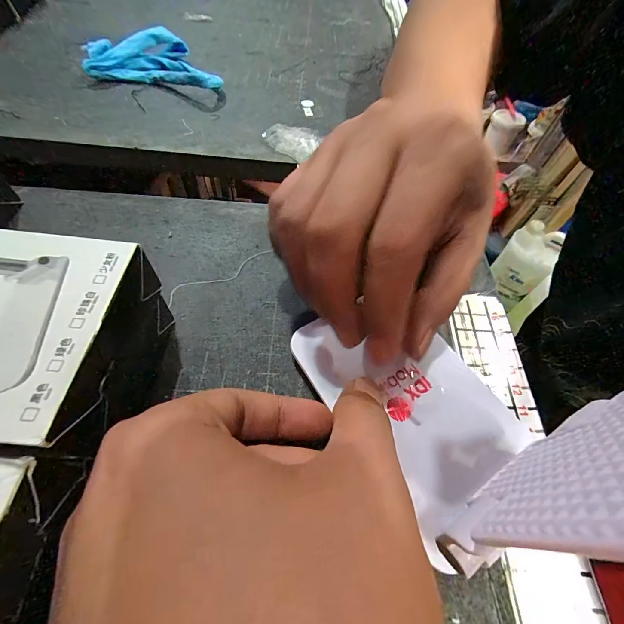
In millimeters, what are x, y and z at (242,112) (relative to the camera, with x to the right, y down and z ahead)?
(-57, -163, 267)

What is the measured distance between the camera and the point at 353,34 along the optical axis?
37.4 cm

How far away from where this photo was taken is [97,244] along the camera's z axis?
11.6 cm

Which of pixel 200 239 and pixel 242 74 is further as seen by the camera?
pixel 242 74

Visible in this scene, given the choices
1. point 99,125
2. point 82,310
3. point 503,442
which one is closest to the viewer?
point 82,310

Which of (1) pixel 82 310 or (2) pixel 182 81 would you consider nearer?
(1) pixel 82 310

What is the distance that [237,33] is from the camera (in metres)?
0.348

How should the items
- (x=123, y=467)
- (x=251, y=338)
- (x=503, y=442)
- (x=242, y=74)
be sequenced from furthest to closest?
(x=242, y=74)
(x=251, y=338)
(x=503, y=442)
(x=123, y=467)

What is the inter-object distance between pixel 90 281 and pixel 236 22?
1.313 feet

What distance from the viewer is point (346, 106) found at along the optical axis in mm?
282

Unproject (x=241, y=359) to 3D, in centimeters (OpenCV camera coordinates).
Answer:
(-3.4, 2.3, 15.6)

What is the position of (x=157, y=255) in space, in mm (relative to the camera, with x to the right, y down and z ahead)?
(-87, -32, 185)

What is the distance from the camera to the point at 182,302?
171mm

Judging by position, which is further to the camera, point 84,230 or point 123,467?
point 84,230

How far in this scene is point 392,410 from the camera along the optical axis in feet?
0.458

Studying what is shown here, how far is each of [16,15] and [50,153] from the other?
0.765 feet

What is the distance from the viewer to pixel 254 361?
0.156 m

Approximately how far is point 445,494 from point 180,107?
0.316 m

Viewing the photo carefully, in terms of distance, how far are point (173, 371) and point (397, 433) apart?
103 mm

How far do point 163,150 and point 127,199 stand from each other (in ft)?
0.175

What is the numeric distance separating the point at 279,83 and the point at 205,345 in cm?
26.3

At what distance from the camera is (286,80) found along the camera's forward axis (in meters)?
0.300

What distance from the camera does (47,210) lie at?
0.199 meters
